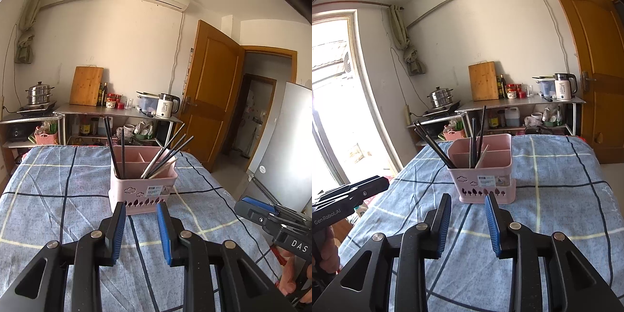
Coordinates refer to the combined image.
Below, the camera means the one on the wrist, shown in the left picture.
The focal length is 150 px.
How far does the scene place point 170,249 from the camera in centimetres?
6.8

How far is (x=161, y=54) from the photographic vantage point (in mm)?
1460

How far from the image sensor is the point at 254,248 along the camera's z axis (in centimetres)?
29.0

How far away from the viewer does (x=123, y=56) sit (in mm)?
1352

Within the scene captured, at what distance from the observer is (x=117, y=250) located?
0.07 m

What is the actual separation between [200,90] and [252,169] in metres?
2.05

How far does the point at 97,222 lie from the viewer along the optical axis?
289mm

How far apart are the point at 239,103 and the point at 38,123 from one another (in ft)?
11.46

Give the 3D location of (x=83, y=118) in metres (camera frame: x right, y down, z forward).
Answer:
(-0.761, -0.410, 1.415)

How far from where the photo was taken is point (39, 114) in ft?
3.11

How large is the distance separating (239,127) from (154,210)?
3.54 meters

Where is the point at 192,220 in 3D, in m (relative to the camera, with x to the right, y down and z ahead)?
(0.101, 0.171, 0.362)

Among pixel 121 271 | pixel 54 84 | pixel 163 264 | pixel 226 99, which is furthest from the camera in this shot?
pixel 226 99

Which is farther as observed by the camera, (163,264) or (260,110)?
(260,110)

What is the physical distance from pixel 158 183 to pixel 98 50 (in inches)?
64.39

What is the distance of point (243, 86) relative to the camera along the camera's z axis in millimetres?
2577

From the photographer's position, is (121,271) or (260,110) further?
(260,110)

